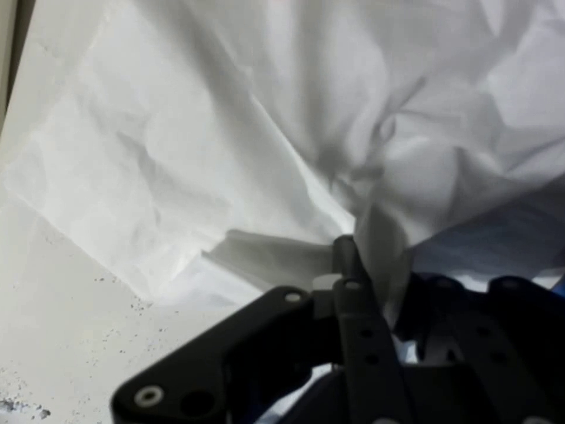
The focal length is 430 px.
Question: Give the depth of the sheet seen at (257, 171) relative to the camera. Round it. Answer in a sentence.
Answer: Measured from the camera, the sheet seen at (257, 171) is 15 centimetres away.

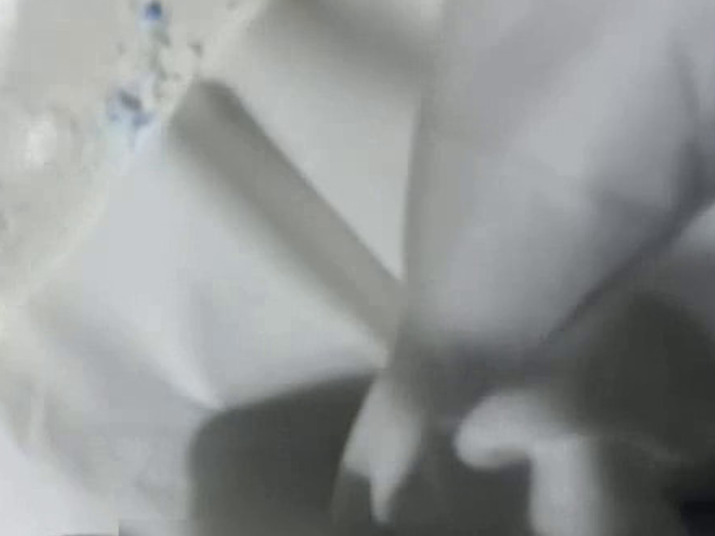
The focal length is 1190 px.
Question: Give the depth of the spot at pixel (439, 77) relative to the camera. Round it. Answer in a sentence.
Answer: Measured from the camera, the spot at pixel (439, 77) is 12 centimetres away.

